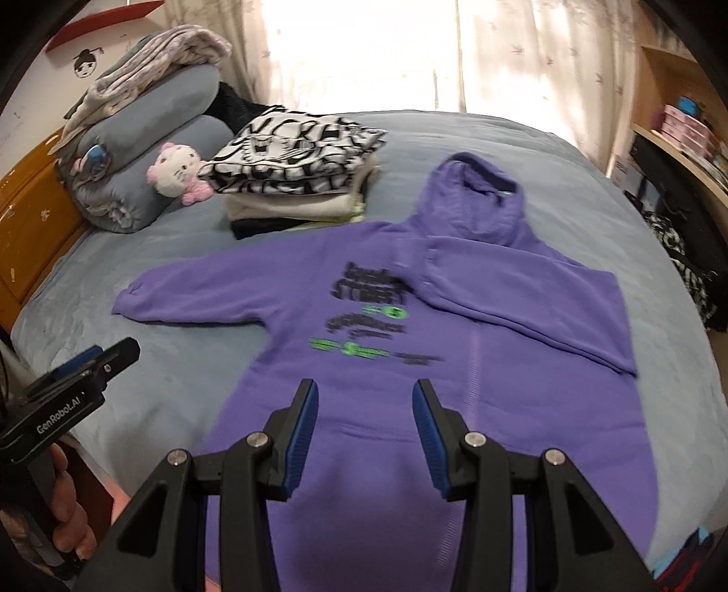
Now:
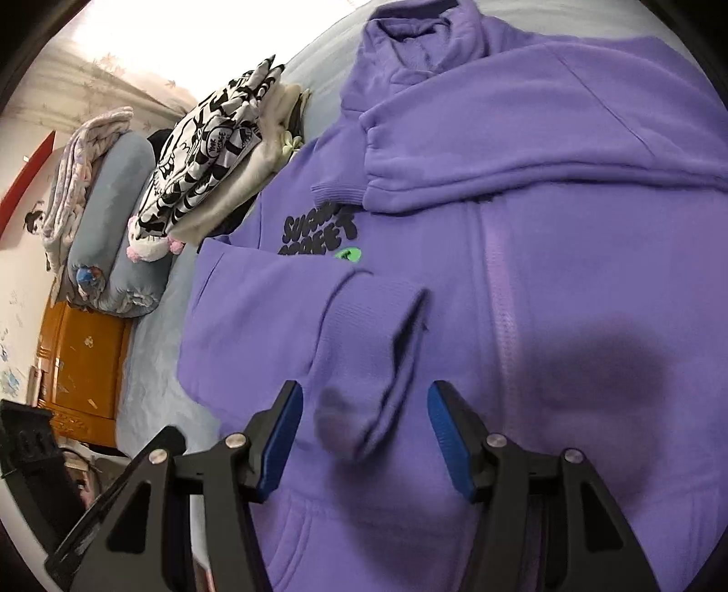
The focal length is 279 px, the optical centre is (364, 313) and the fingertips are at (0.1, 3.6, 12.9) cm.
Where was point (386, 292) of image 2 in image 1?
[412, 346]
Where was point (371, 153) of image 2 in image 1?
[430, 265]
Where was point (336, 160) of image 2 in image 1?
[408, 255]
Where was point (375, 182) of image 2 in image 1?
[428, 284]
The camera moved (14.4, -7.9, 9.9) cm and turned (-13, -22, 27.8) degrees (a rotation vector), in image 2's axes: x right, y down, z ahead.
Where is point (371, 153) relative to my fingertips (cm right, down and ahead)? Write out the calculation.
Same point in image 1: (430, 265)
Lens distortion: large, but it has little effect on this depth
Without the rotation = (430, 265) rotated by (13, 22, -27.8) degrees = (510, 119)
Parallax in x = 510 - 371 = 139 px
Pixels from centre = 510 - 364 = 146 px
Depth = (focal length * move right - pixels from centre * move ahead) / parallax = (279 * 14.4 - 146 * 9.9) / 139 = (4017.6 - 1445.4) / 139 = 2572.2 / 139 = 18.5 cm
Right of the camera: about 0.5 cm
Down from the camera: about -12.1 cm
Offset = (right, down, depth) - fingertips = (0.5, -12.1, 18.5) - (0.1, 3.6, 12.9) = (0.4, -15.7, 5.6) cm
If I closed now, would that point be between the fingertips? no
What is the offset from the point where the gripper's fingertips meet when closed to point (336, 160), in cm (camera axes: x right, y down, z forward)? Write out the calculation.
Same point in image 1: (408, 255)
Lens distortion: large, but it has little effect on this depth
Without the rotation = (408, 255) rotated by (13, 22, -27.8) degrees = (477, 127)
Parallax in x = 477 - 336 = 141 px
Pixels from centre = 477 - 364 = 113 px
Depth = (focal length * move right - pixels from centre * move ahead) / parallax = (279 * 14.4 - 113 * 9.9) / 141 = (4017.6 - 1118.7) / 141 = 2898.9 / 141 = 20.6 cm
Right of the camera: about -2.4 cm
Down from the camera: about -12.7 cm
Offset = (right, down, depth) - fingertips = (-2.4, -12.7, 20.6) - (0.1, 3.6, 12.9) = (-2.5, -16.3, 7.7) cm
If I closed now, would that point be between the fingertips? no
